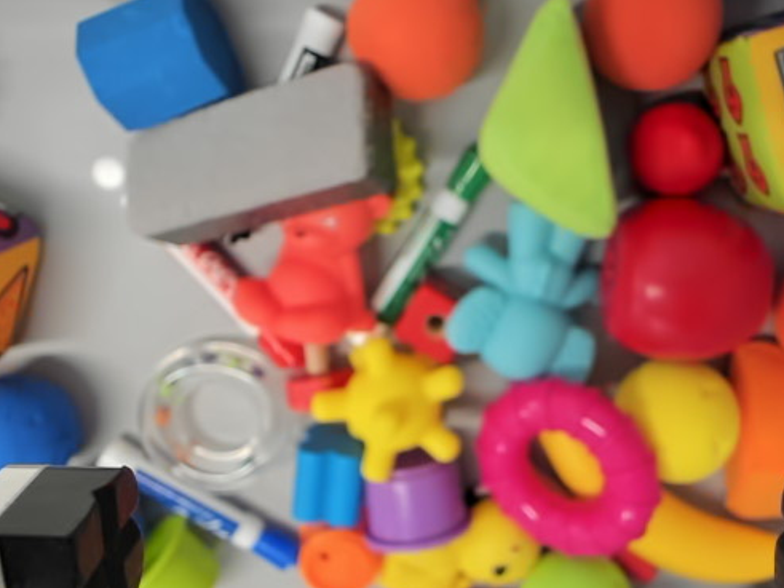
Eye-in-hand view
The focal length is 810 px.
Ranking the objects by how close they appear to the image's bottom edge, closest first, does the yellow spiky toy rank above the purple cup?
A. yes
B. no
B
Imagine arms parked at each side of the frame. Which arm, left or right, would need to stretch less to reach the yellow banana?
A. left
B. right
B
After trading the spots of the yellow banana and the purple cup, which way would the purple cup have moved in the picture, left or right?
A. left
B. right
B
